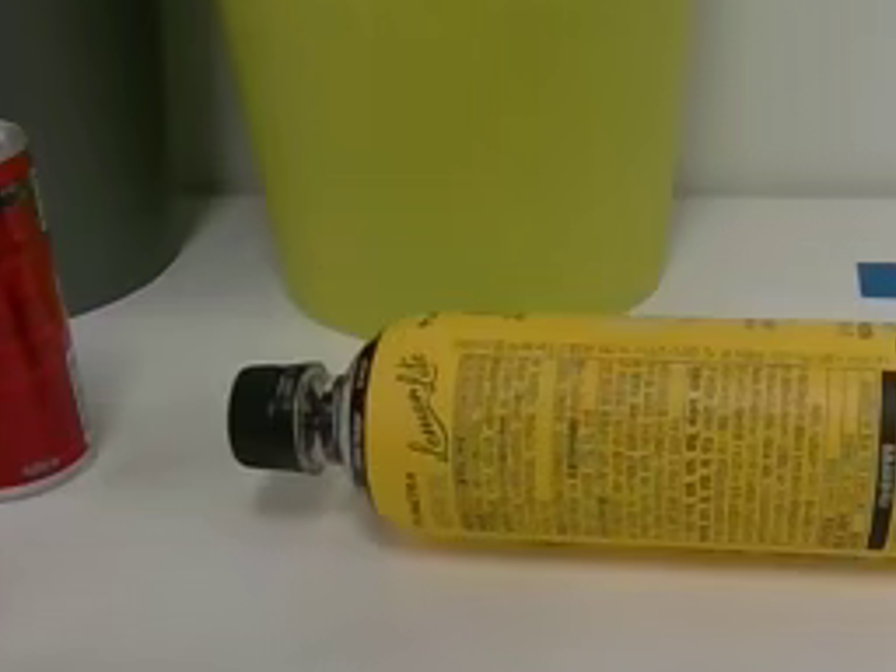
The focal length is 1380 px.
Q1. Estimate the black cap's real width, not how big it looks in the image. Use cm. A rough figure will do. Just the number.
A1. 2

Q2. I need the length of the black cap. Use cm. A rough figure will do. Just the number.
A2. 3

